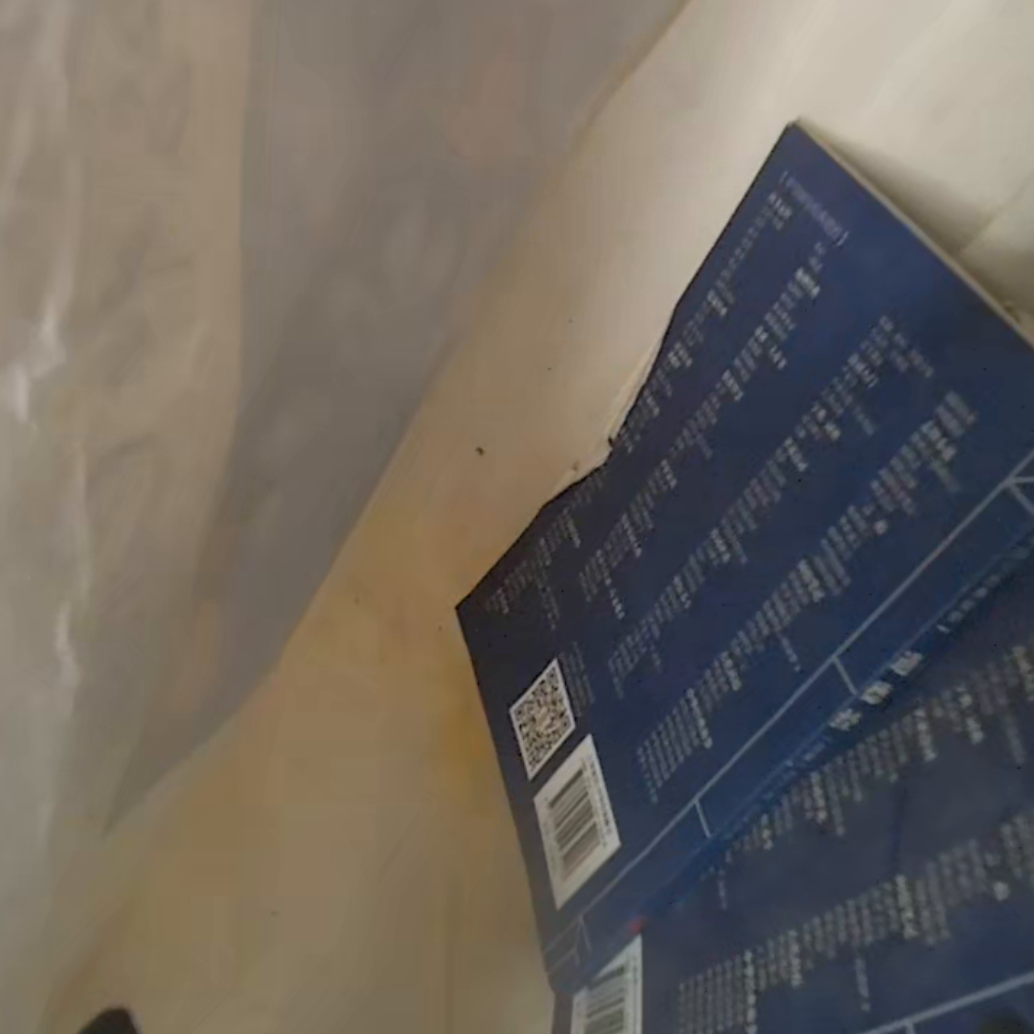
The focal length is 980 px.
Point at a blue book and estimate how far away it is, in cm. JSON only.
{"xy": [856, 445], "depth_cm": 21.4}
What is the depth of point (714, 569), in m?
0.240
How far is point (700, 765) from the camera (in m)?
0.227
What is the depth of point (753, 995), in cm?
20.3
